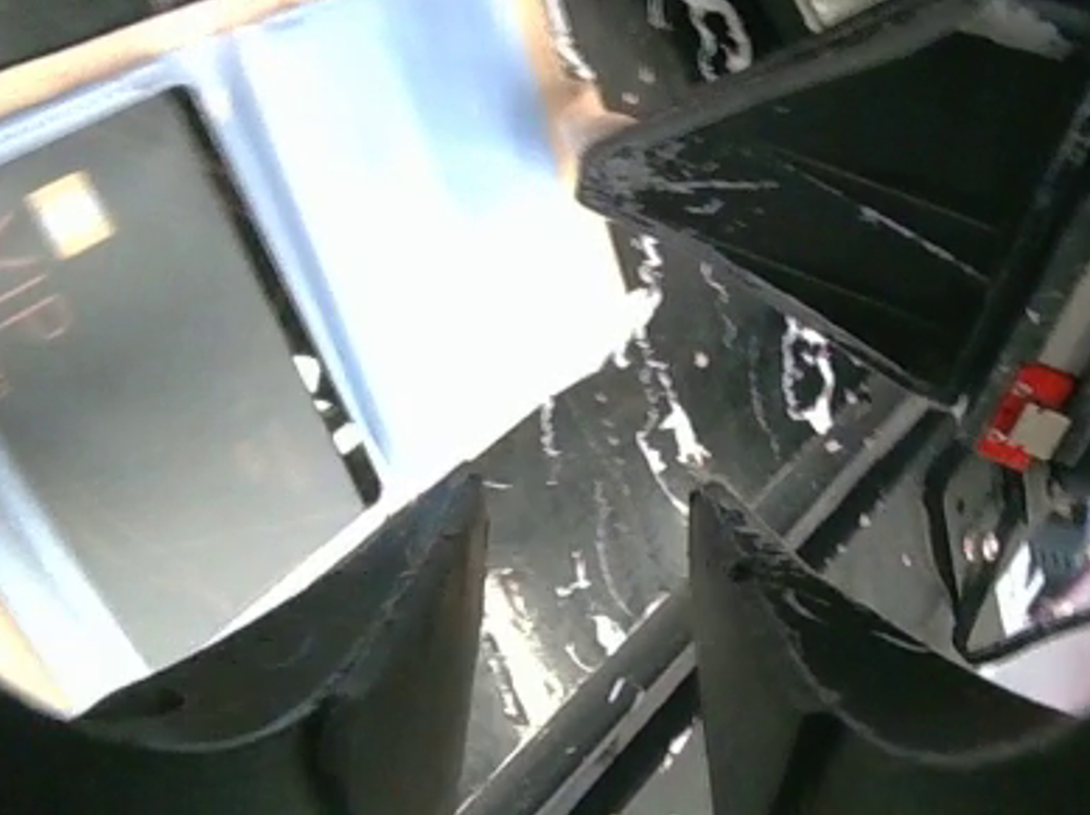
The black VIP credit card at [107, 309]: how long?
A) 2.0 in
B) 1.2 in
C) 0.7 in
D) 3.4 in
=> D
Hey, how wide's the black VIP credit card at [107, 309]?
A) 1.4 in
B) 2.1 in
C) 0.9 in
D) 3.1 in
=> B
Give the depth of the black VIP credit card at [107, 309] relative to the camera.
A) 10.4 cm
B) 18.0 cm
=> B
